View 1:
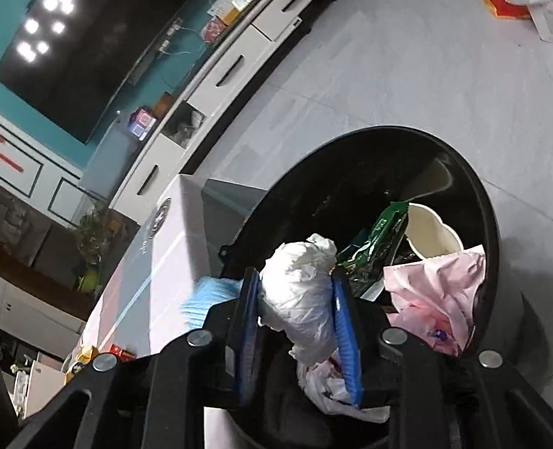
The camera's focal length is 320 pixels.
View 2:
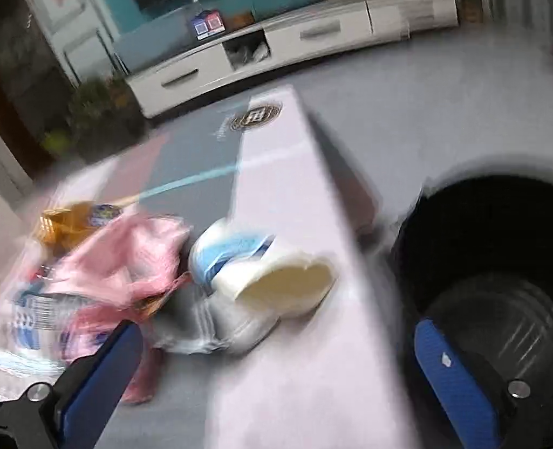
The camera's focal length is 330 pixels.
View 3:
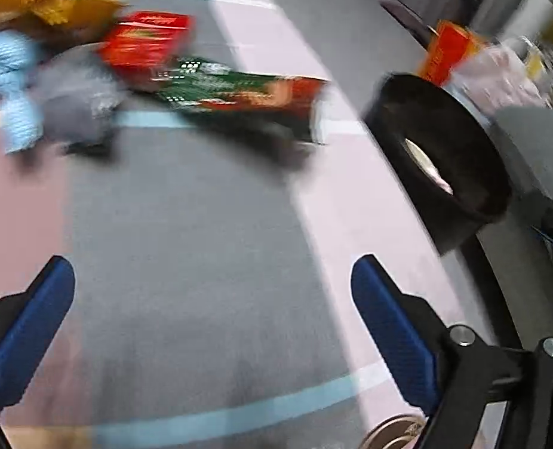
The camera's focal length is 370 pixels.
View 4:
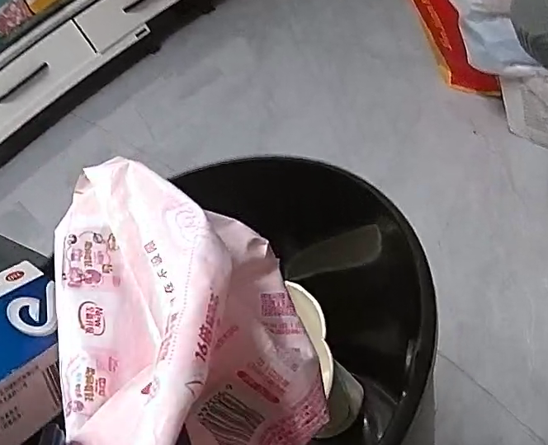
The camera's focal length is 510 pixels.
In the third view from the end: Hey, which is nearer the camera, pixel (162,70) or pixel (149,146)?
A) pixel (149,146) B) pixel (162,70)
A
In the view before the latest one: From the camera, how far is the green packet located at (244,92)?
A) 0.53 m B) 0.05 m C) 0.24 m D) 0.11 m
C
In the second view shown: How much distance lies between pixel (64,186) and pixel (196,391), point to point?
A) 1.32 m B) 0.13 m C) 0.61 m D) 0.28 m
C
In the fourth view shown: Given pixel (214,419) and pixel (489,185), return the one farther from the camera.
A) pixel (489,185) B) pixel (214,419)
A
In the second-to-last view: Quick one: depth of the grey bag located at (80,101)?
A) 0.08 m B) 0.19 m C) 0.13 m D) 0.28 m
B
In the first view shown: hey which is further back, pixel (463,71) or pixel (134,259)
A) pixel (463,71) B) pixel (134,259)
A
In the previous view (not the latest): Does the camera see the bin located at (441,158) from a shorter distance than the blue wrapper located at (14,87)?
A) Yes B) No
B
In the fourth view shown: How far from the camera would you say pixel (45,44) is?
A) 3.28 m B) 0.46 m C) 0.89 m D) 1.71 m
D
